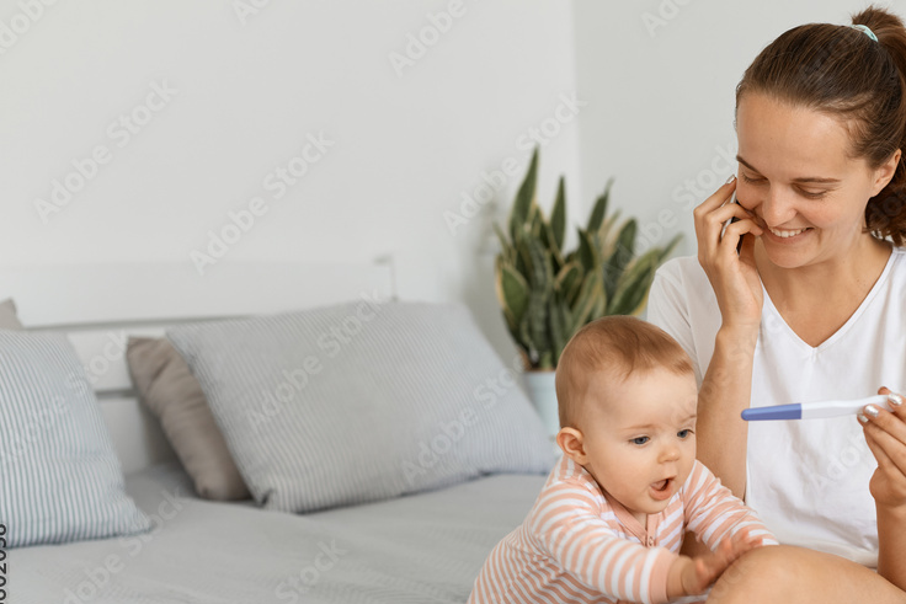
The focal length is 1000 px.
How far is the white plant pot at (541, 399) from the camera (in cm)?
305.9
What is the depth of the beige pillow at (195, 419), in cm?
230.9
